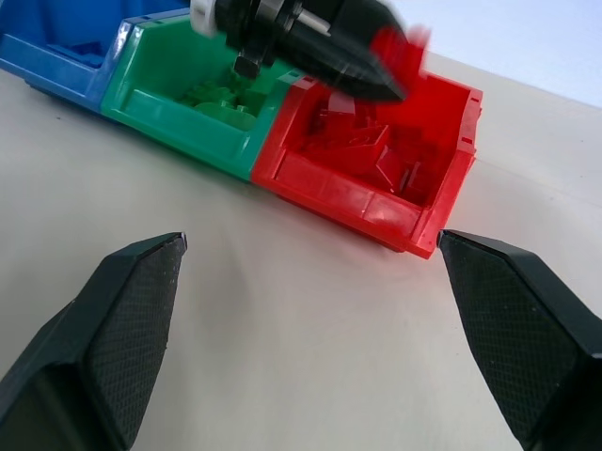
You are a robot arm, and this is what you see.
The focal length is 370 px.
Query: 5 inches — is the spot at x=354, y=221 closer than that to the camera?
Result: nope
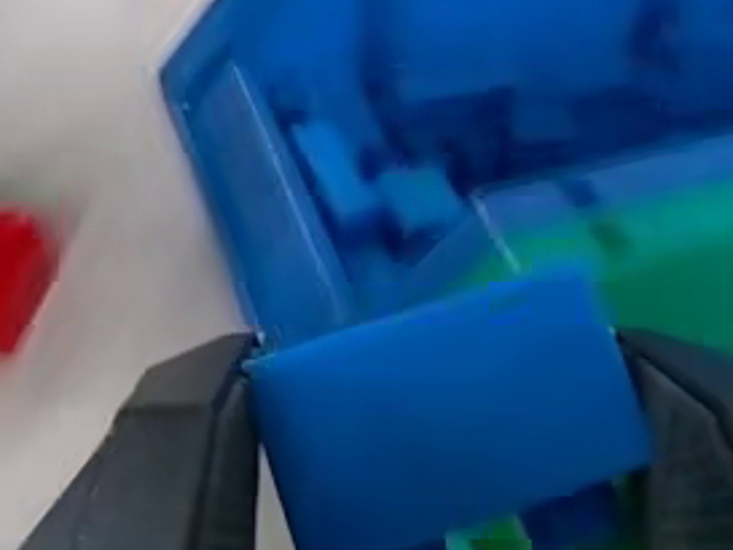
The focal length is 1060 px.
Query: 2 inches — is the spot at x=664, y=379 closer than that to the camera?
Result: nope
